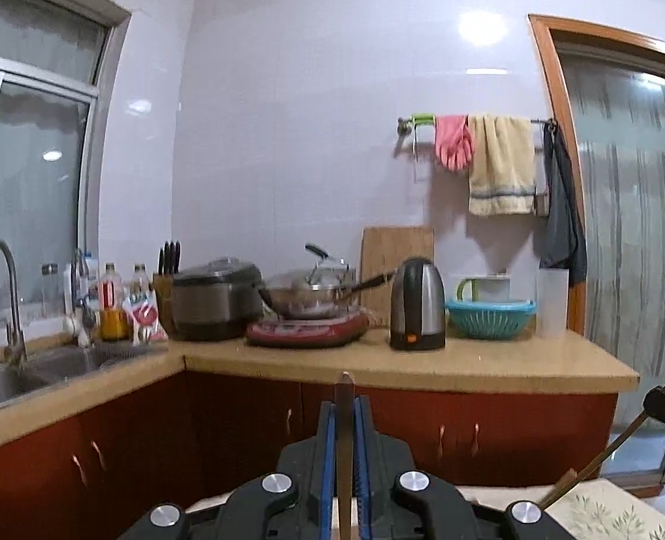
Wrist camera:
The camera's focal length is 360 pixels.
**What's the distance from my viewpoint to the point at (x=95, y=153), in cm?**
123.9 centimetres

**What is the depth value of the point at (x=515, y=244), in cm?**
115.0 centimetres

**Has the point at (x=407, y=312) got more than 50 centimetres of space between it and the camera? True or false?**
true

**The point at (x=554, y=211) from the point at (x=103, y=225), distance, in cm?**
165.0 centimetres

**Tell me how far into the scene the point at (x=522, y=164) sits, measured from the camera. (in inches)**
41.8 inches

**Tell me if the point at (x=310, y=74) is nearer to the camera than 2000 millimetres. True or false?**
true

